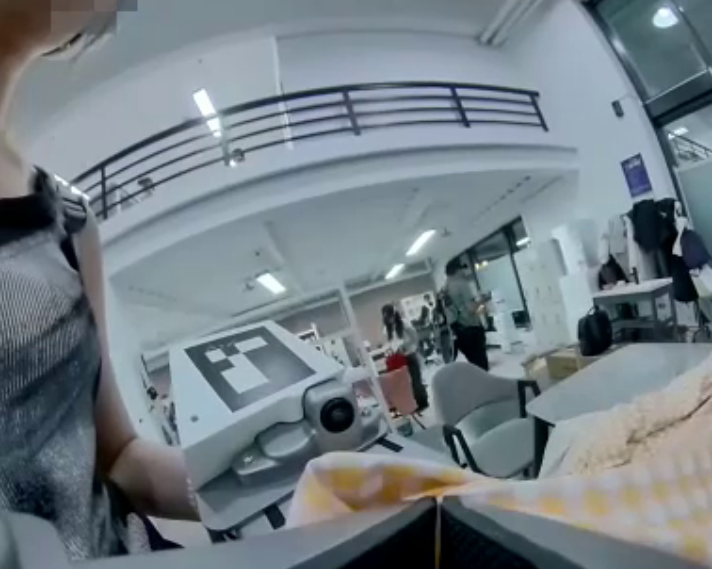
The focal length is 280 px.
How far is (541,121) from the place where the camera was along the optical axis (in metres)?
3.260

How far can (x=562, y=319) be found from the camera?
325.1cm

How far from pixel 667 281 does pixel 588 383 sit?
2149 mm

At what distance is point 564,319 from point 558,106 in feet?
9.677

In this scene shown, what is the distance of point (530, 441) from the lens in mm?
879

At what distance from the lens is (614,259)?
2.480m

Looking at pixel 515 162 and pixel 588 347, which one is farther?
pixel 515 162

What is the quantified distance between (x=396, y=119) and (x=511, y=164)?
134.7 centimetres

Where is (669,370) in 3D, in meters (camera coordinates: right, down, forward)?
(0.844, 0.181, 0.450)

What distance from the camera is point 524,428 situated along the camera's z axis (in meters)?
0.991

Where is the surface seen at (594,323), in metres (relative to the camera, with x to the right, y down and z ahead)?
(1.995, 0.226, 1.861)

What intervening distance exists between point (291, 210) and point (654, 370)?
111.68 inches

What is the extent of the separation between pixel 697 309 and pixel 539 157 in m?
2.501

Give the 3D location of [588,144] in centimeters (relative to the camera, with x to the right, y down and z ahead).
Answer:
(266.1, -195.7, 275.4)

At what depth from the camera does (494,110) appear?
10.526ft

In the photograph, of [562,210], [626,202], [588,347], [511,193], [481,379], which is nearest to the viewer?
[481,379]

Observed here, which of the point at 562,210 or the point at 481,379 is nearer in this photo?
the point at 481,379

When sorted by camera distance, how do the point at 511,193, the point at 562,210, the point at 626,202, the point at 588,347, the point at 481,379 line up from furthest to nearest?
the point at 511,193 → the point at 562,210 → the point at 626,202 → the point at 588,347 → the point at 481,379

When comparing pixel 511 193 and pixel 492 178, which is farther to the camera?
pixel 511 193

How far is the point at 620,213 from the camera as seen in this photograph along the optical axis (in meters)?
2.489

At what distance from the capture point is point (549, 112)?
3227 mm

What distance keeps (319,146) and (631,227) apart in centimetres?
323.0

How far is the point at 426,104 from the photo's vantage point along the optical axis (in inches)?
124.09
